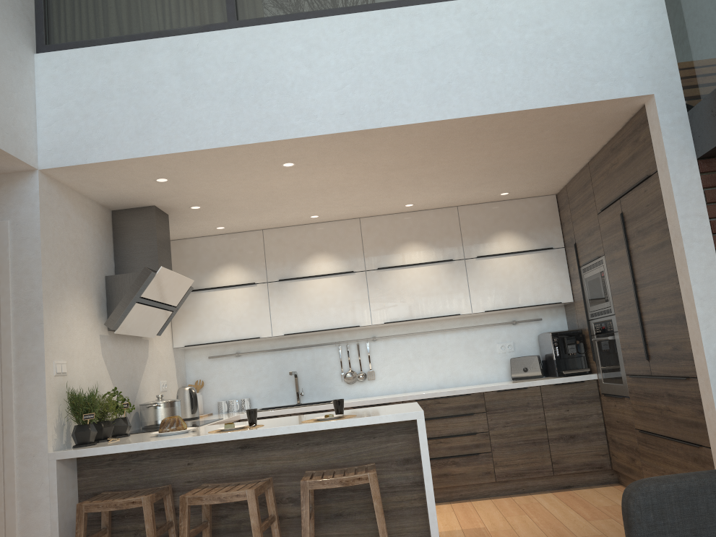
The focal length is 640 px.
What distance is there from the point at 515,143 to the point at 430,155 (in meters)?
0.55

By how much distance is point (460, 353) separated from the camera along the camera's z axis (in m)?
5.71

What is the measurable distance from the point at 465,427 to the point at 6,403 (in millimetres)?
3210

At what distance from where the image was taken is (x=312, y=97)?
360 cm

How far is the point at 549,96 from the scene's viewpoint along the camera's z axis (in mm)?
3535

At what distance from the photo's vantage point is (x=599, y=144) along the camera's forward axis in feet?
14.1

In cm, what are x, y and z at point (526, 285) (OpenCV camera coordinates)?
(144, 15, 546)

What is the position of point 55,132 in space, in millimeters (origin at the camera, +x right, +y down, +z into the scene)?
(-1712, -770, 3643)

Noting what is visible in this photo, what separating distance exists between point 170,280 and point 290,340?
1.57 m

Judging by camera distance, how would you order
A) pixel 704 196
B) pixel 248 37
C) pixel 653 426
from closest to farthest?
1. pixel 704 196
2. pixel 248 37
3. pixel 653 426

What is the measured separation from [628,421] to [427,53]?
2880mm

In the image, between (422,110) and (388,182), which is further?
(388,182)

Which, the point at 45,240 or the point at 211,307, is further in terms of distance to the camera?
the point at 211,307

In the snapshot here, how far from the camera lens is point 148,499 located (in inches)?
125

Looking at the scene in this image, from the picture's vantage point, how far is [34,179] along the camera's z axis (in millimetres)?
3604

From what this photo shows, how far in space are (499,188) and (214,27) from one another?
2551 mm

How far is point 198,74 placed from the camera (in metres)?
3.65

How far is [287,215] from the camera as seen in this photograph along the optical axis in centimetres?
526

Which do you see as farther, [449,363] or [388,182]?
[449,363]

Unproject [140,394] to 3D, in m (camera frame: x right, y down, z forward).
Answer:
(-1.59, 0.92, 4.70)

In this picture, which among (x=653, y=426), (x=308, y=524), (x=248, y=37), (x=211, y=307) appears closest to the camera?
(x=308, y=524)

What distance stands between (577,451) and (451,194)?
224 cm

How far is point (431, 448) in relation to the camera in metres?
5.04
